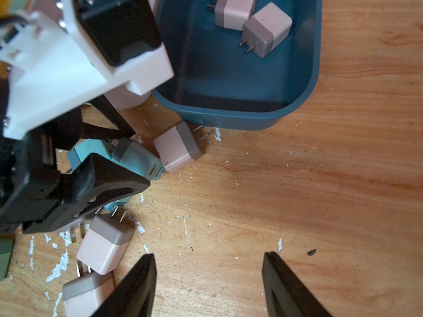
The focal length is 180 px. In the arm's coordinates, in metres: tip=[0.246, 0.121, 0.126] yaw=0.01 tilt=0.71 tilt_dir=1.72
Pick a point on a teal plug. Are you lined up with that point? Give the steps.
Teal plug: at (137, 158)
Spot straight below the gripper: (222, 233)
Error right in the picture ≈ -0.086 m
Error up in the picture ≈ 0.072 m
Picture right, in the arm's axes = (cos(yaw), sin(yaw)) = (cos(0.01), sin(0.01)) = (1.000, 0.010)
Picture up, in the arm's axes = (-sin(yaw), cos(yaw)) = (-0.010, 1.000)
Move = error right · picture right + error up · picture up = -0.086 · (1.000, 0.010) + 0.072 · (-0.010, 1.000) = (-0.087, 0.071) m
Goal = tip + move = (0.246, 0.121) + (-0.087, 0.071) = (0.159, 0.192) m
Distance to move = √((-0.087)² + 0.071²) = 0.112 m
Lined up (within 0.02 m)? 0.112 ≥ 0.02, so no
